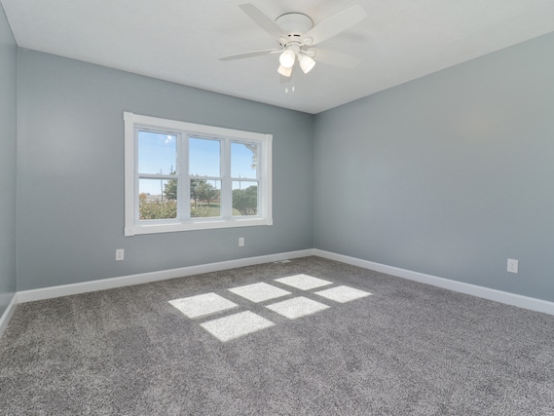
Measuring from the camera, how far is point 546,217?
2.54m

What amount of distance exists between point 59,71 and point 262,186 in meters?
2.77

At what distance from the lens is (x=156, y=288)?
3198mm

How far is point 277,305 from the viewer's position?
8.92 feet

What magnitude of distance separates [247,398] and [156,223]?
268 cm

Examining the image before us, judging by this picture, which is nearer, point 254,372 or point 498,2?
point 254,372

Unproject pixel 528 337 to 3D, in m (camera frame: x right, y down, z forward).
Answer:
(1.86, 0.96, 2.11)

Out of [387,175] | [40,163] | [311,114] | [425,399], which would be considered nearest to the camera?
[425,399]

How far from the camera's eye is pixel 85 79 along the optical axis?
9.98 feet

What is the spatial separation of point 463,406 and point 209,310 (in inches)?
76.3

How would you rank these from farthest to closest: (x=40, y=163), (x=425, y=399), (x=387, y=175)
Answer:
(x=387, y=175)
(x=40, y=163)
(x=425, y=399)

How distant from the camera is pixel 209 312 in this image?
256 centimetres

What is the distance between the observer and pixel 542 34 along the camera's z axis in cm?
252

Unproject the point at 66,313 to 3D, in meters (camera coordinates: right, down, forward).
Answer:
(-1.85, 0.92, 2.53)

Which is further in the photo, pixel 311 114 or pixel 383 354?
pixel 311 114

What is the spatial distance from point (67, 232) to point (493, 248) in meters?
4.34

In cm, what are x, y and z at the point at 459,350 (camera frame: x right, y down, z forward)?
(123, 96, 194)

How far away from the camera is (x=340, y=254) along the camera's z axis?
4518mm

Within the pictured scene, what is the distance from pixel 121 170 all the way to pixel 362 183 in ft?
10.3

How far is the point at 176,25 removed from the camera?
2407 mm

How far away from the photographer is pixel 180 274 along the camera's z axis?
3.67m

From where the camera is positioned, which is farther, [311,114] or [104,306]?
[311,114]

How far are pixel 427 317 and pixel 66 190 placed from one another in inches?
145
